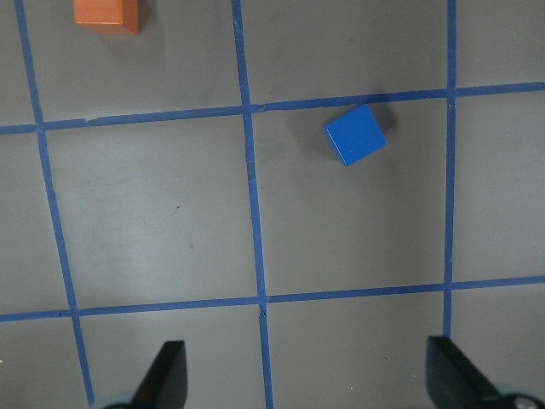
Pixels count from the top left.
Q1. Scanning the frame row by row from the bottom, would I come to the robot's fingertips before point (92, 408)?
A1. No.

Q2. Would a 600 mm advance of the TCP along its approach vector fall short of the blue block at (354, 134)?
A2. No.

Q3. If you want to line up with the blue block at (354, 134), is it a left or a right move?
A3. Right.

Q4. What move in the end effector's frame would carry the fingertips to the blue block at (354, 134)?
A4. 72 mm right; 103 mm up; 272 mm forward.

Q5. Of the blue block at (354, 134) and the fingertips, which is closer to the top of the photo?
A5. The blue block at (354, 134).

